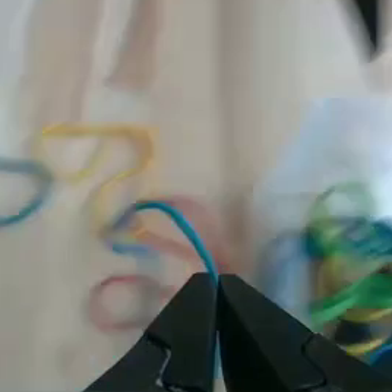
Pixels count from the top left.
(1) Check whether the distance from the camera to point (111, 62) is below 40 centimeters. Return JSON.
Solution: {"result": true}
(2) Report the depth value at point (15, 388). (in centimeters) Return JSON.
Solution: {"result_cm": 20.9}
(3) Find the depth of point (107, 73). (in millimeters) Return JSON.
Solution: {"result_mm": 318}
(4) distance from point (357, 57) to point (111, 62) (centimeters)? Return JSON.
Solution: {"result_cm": 23.8}
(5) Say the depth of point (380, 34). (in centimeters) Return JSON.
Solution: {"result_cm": 22.6}
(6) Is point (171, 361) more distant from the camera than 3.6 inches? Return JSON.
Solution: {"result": false}
